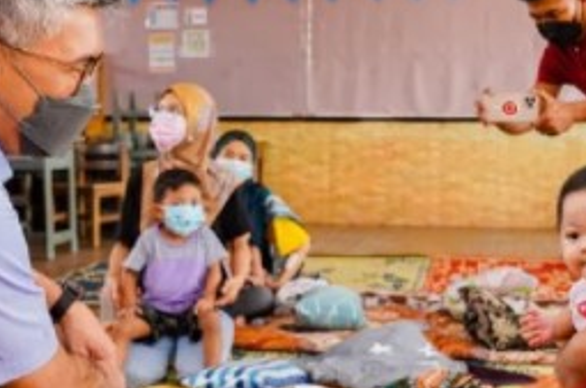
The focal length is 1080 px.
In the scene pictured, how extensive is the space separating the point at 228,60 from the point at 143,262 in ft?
19.4

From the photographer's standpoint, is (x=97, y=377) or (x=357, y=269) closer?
(x=97, y=377)

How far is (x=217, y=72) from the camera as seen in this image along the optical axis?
31.9 feet

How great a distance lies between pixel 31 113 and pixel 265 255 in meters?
3.28

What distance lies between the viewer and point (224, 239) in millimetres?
4334

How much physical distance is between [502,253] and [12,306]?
20.4ft

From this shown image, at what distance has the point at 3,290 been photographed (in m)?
1.47

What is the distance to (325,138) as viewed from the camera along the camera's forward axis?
956 cm

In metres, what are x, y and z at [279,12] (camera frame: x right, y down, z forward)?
(-0.12, -1.59, 9.56)

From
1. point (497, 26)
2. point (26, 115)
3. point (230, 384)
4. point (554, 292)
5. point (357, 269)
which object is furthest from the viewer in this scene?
point (497, 26)

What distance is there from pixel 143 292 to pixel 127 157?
4.43 meters

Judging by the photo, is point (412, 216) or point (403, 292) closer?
point (403, 292)

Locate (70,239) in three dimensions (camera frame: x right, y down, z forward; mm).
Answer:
(-1607, 332, 7821)

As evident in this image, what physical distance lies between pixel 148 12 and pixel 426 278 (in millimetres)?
4618

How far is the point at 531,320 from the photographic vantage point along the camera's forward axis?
213cm

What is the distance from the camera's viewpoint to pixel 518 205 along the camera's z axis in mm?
9259

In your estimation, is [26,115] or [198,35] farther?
[198,35]

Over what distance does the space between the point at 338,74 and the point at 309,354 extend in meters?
5.62

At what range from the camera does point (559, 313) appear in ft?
6.33

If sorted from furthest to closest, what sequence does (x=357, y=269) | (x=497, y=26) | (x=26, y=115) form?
(x=497, y=26), (x=357, y=269), (x=26, y=115)

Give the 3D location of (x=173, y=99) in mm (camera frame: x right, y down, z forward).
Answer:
(-469, -370, 4271)

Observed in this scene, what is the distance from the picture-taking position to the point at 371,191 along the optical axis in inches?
374

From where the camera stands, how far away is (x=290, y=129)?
9622 millimetres
